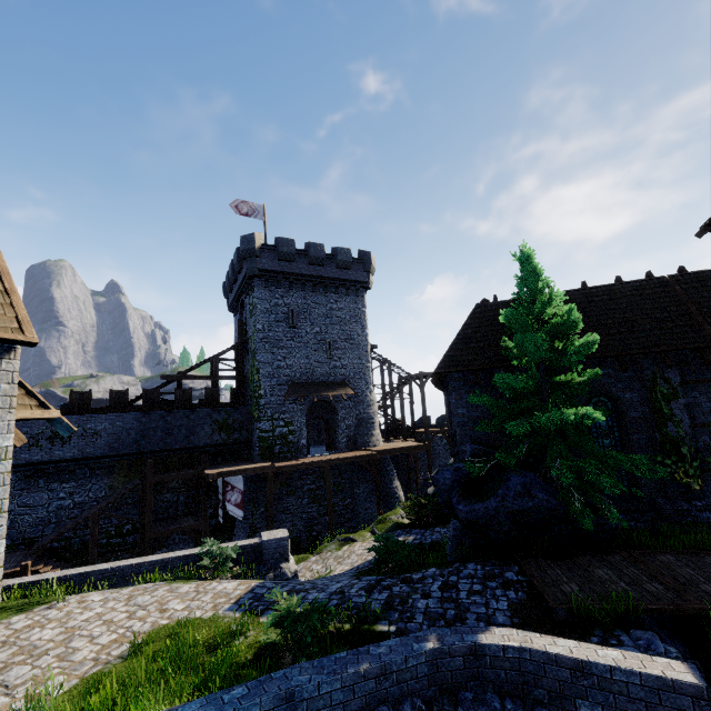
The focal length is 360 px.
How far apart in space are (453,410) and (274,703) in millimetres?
11484

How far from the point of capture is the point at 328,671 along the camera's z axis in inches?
214

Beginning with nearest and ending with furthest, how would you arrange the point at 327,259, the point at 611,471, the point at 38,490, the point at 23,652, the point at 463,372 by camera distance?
the point at 23,652, the point at 611,471, the point at 463,372, the point at 38,490, the point at 327,259

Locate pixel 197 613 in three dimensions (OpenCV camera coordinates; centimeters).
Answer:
(-381, 622, 855)

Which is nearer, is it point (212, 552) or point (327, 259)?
point (212, 552)

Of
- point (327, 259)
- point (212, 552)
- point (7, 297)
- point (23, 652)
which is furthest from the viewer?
point (327, 259)

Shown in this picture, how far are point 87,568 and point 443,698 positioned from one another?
12428mm

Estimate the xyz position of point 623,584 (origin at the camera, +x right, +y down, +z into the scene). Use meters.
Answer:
(6.31, 5.40, 8.37)

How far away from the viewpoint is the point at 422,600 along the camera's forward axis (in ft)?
27.7

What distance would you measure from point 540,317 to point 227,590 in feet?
40.9

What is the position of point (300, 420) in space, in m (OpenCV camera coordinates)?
(-4.21, 4.97, 27.20)

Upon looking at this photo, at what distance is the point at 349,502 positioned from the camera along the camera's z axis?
2703 cm

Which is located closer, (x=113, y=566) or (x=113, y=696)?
(x=113, y=696)

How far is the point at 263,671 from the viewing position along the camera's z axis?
6422mm

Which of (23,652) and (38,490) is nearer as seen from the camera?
(23,652)

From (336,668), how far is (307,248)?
27.9 m

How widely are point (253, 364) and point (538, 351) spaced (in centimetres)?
2106

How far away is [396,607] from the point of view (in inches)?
324

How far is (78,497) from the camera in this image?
2178cm

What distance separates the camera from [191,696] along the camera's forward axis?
19.4ft

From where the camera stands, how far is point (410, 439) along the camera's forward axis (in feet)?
115

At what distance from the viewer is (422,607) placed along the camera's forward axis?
26.7 ft

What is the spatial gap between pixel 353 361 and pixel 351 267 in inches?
322
